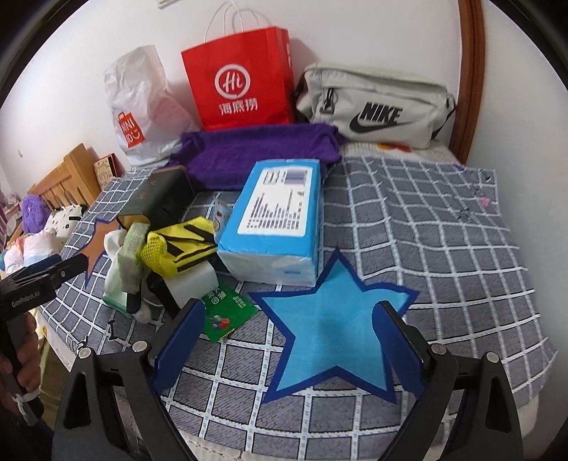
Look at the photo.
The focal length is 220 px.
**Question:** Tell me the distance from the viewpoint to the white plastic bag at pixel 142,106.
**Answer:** The white plastic bag at pixel 142,106 has a depth from the camera of 0.350 meters.

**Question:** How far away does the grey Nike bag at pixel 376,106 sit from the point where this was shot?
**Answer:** The distance from the camera to the grey Nike bag at pixel 376,106 is 0.365 meters.

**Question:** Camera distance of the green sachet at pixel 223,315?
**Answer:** The picture puts the green sachet at pixel 223,315 at a depth of 0.200 meters.

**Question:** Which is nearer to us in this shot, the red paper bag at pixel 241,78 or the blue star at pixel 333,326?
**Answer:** Of the red paper bag at pixel 241,78 and the blue star at pixel 333,326, the shallower in depth is the blue star.

